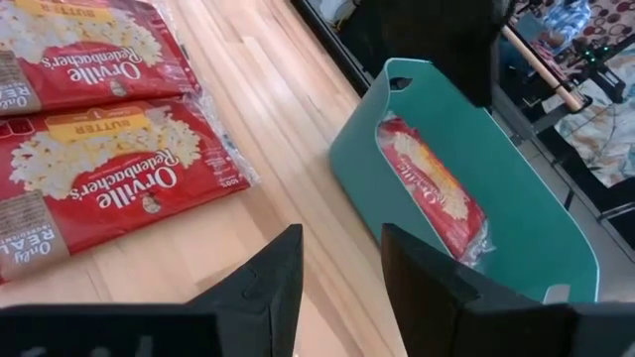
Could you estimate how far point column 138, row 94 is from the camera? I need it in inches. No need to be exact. Somewhere near 10 inches.
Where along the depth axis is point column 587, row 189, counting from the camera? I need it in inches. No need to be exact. It's roughly 155 inches from the lens.
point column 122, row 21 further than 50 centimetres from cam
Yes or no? no
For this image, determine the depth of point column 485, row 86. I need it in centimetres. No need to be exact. Maybe 22 centimetres.
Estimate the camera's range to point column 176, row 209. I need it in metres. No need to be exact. 0.23 metres, roughly.
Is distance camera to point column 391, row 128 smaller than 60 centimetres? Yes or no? yes
